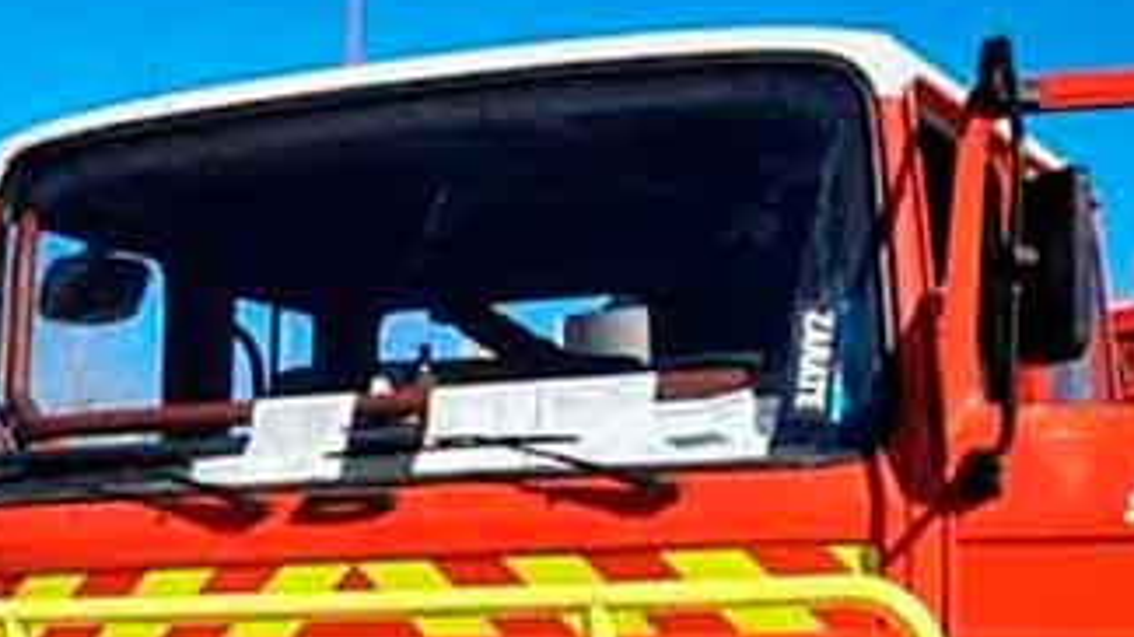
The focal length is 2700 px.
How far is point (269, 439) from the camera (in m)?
5.004
